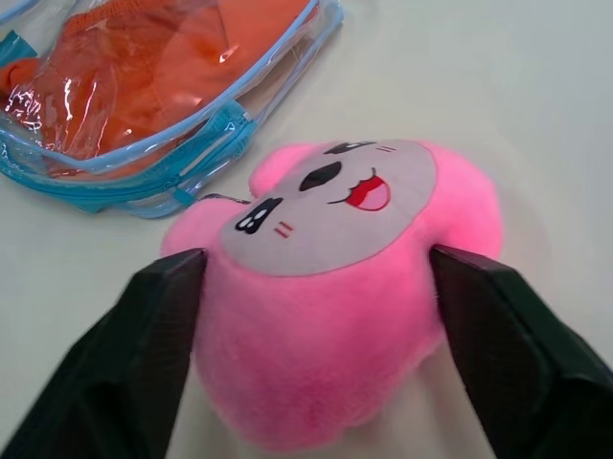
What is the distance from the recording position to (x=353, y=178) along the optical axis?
0.101m

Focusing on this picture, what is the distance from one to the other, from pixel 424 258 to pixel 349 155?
1.57 inches

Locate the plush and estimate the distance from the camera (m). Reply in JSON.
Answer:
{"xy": [335, 288], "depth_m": 0.079}

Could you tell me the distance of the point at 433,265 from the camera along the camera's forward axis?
0.092 m

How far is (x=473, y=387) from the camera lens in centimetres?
7.5

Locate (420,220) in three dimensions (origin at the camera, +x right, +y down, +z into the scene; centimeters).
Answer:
(2.9, -0.2, 9.1)

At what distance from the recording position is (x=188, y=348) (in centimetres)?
8.0

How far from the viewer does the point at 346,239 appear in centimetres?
8.5

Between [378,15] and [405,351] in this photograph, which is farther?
[378,15]

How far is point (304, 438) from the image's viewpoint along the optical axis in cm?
8.8

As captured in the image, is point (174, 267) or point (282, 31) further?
point (282, 31)

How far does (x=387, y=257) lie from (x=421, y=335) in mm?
21

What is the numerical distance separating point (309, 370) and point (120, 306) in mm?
39

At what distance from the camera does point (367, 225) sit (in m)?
0.087

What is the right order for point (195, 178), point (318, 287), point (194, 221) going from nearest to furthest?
point (318, 287) → point (194, 221) → point (195, 178)

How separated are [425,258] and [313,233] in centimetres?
2.8

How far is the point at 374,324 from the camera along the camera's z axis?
0.263 ft

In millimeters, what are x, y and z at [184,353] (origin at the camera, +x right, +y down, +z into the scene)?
(-24, 26, 78)
